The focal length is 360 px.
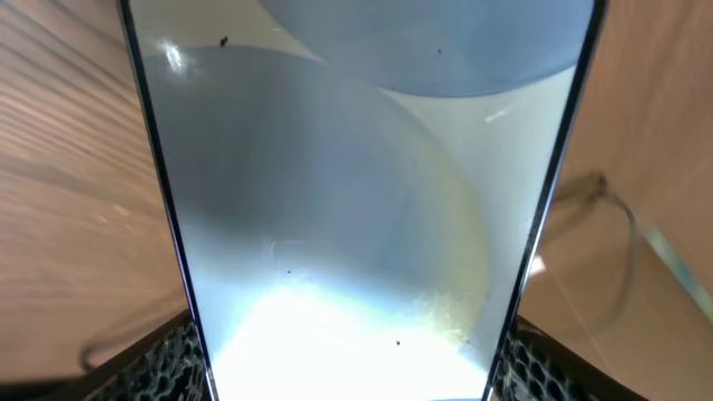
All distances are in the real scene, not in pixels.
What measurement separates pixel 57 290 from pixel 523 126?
0.28m

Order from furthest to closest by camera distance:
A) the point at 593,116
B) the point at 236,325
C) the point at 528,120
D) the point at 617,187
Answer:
1. the point at 617,187
2. the point at 593,116
3. the point at 236,325
4. the point at 528,120

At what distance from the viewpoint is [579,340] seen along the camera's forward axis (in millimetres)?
804

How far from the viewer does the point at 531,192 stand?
70 mm

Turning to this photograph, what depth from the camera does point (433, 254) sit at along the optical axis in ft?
0.25

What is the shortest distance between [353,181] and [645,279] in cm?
97.1

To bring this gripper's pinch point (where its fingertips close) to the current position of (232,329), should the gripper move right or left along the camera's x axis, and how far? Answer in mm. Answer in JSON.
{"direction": "left", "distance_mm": 29}

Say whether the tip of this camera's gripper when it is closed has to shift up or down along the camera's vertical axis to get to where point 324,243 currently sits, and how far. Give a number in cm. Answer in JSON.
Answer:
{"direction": "up", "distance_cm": 2.5}

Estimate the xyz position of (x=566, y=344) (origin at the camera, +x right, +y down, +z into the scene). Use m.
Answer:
(0.472, 0.325, 0.811)

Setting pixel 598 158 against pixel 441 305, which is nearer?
pixel 441 305

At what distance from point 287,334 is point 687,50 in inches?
11.01

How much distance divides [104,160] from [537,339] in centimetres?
16.6

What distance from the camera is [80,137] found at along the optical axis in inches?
5.33

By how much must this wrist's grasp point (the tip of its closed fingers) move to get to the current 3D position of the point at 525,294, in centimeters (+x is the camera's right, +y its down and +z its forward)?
(41.3, 19.6, 79.0)

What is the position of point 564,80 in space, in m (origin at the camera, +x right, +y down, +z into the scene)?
(0.035, -0.020, 0.060)

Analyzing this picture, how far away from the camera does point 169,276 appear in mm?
253

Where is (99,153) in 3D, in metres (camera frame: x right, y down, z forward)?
(-0.104, -0.019, 0.144)

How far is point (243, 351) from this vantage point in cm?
8.9

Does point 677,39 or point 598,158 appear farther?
point 598,158

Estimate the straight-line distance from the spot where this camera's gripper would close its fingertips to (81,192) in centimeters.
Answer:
14.2

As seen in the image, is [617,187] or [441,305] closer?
[441,305]

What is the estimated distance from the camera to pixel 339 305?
3.27 inches

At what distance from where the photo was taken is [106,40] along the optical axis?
10.9 cm

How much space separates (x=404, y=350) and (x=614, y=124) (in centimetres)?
27.4

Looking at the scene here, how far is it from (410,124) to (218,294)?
2.20 inches

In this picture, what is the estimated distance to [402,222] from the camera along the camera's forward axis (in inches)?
2.94

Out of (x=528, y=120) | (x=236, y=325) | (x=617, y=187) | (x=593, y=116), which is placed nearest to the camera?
(x=528, y=120)
